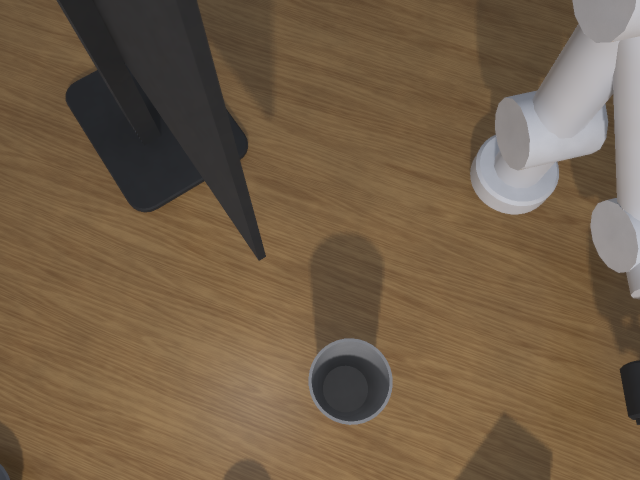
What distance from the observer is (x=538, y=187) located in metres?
0.687

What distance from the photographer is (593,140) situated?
58.1cm

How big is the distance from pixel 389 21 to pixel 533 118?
328 millimetres

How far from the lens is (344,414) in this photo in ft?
1.974

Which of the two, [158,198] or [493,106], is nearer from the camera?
[158,198]

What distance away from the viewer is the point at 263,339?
66.0cm

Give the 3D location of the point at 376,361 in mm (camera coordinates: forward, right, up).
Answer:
(575, 57, -123)

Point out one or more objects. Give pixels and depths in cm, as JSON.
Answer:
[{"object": "monitor", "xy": [183, 89], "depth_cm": 33.3}]

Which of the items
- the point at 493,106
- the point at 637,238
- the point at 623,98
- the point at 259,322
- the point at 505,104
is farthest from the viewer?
the point at 493,106

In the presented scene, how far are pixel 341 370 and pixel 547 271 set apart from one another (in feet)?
0.910

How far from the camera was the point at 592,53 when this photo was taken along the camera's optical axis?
18.29 inches

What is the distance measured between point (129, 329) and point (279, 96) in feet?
1.168

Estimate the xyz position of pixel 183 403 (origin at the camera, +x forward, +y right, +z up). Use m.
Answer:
(0.636, -0.152, -0.182)

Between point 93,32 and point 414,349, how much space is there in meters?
0.471

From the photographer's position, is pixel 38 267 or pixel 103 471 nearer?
pixel 103 471

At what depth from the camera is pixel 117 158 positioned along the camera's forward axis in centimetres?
72.3

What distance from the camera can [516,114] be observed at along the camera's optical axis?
1.909 feet

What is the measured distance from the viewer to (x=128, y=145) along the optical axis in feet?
2.393
